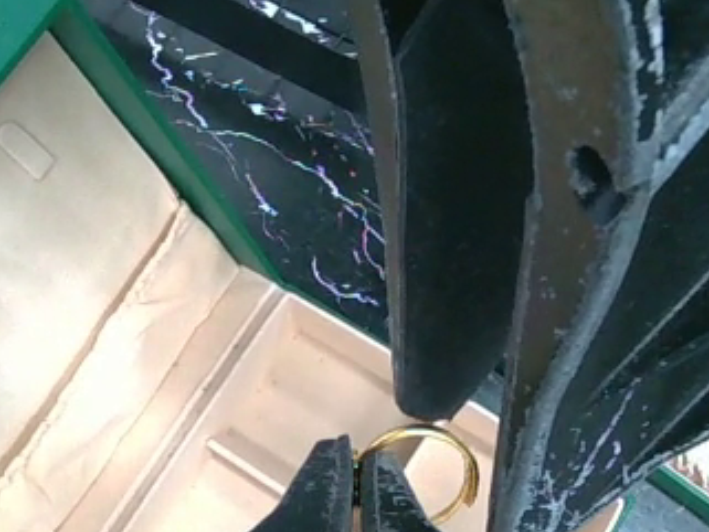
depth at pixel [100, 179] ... 0.288 meters
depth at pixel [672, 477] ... 0.377 meters
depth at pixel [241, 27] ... 0.419 meters
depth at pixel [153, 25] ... 0.480 meters
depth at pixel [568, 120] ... 0.089 meters
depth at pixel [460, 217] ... 0.147 meters
